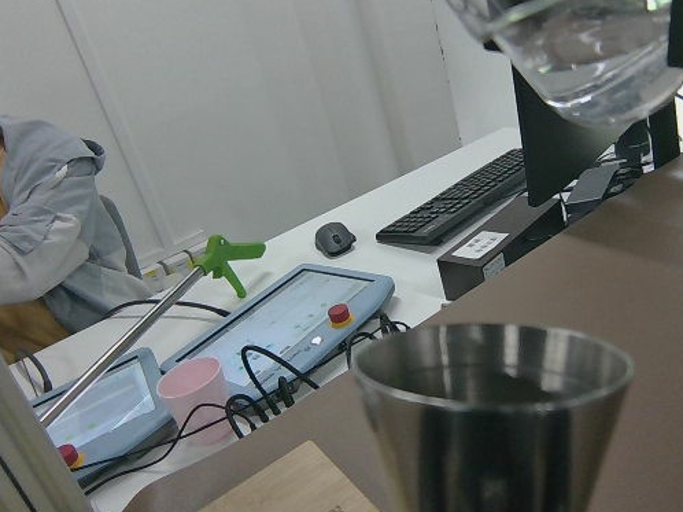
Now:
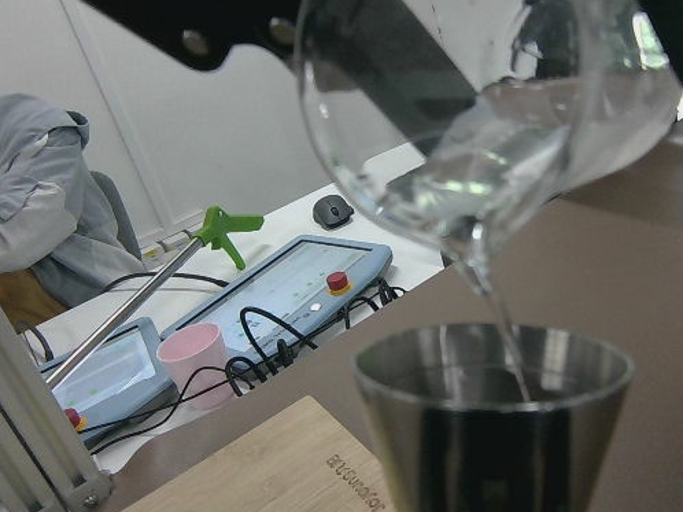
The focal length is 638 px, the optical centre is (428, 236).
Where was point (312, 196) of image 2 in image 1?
[314, 223]
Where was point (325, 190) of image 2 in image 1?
[327, 216]
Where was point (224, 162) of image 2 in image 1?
[226, 183]
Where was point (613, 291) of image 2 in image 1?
[618, 334]
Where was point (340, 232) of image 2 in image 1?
[342, 261]
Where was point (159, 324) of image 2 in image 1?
[159, 355]
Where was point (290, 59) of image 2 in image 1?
moved
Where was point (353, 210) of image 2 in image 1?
[355, 238]
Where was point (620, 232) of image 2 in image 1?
[624, 271]
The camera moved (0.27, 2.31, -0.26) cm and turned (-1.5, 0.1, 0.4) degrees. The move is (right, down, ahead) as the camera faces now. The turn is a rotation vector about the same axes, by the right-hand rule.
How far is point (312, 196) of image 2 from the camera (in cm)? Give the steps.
Match in image 1: (314, 223)
Lens distortion: small
Without the rotation = (314, 223) rotated by (1.5, -0.1, -0.4) degrees = (313, 207)
Shift in y = 207 − 196 = 11 px
Pixels from centre = 207 − 236 = -29 px
Depth = (focal length × move down − pixels from centre × move ahead) ÷ shift = (638 × 2.31 − (-29) × (-0.26)) ÷ 11 = (1473.78 − 7.54) ÷ 11 = 1466.24 ÷ 11 = 133.3 cm
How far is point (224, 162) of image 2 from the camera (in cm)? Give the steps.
Match in image 1: (226, 183)
Lens distortion: small
Without the rotation = (226, 183) rotated by (1.5, -0.1, -0.4) degrees = (224, 168)
Shift in y = 168 − 162 = 6 px, too small to triangulate
Depth by eye ≈ 252.0 cm
